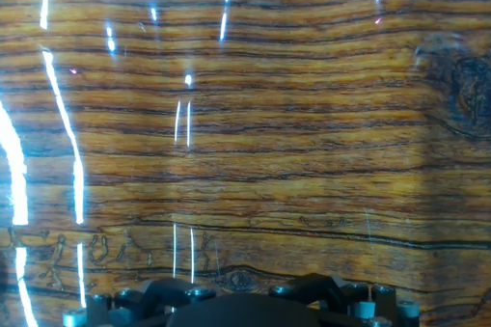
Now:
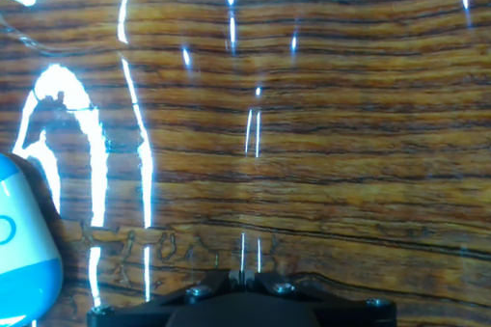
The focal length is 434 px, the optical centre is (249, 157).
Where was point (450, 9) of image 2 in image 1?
[363, 15]
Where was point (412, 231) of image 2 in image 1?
[331, 222]
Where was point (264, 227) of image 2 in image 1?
[196, 225]
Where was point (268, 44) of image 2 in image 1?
[194, 47]
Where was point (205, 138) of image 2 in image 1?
[135, 140]
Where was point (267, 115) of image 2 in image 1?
[196, 116]
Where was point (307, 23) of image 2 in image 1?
[231, 27]
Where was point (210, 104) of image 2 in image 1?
[138, 106]
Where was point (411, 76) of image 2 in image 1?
[329, 79]
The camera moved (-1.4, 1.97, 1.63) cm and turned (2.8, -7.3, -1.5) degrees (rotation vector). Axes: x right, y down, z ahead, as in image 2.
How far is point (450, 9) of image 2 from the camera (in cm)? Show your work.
Same point in image 1: (363, 15)
Lens distortion: small
Without the rotation = (363, 15) rotated by (-2.8, 7.3, 1.5) degrees = (426, 36)
Parallax in y = 36 − 9 = 27 px
Pixels from centre = 36 − 157 = -121 px
Depth = (focal length × move down − pixels from centre × move ahead) / parallax = (434 × 1.97 − (-121) × 1.63) / 27 = (854.98 − (-197.23)) / 27 = 1052.21 / 27 = 39.0 cm
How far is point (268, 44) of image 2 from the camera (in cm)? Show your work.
Same point in image 1: (194, 47)
Lens distortion: small
Without the rotation = (194, 47) rotated by (-2.8, 7.3, 1.5) degrees = (252, 69)
Parallax in y = 69 − 44 = 25 px
Pixels from centre = 69 − 157 = -88 px
Depth = (focal length × move down − pixels from centre × move ahead) / parallax = (434 × 1.97 − (-88) × 1.63) / 25 = (854.98 − (-143.44)) / 25 = 998.42 / 25 = 39.9 cm
